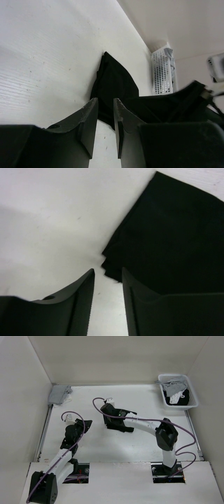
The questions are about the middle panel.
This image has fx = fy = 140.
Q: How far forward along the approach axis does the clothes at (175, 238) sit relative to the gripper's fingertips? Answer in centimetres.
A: 7.9
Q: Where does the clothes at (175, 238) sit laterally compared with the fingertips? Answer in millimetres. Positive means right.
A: 106
